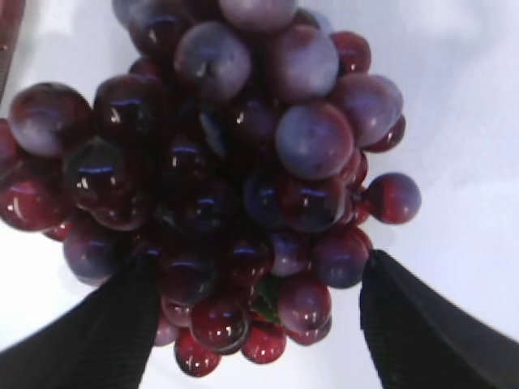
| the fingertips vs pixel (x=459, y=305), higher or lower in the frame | higher |
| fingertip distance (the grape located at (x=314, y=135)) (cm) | 5 |
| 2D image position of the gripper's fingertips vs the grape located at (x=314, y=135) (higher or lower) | lower |
